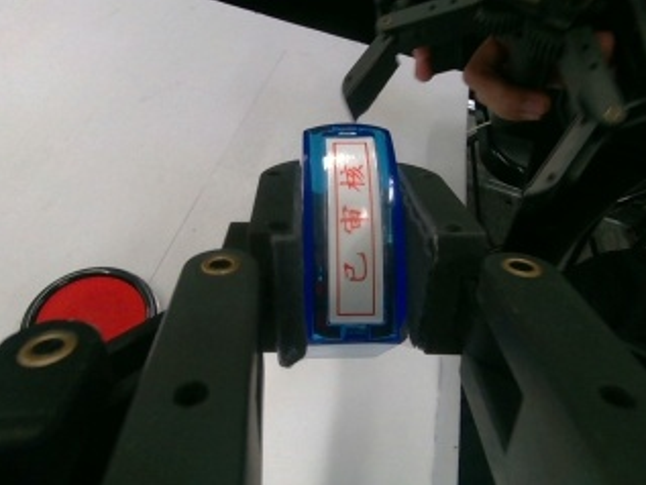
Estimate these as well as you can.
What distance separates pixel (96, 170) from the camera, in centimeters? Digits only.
31.3
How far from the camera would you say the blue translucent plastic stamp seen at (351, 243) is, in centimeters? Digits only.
10.1
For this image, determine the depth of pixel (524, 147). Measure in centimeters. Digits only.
83.8
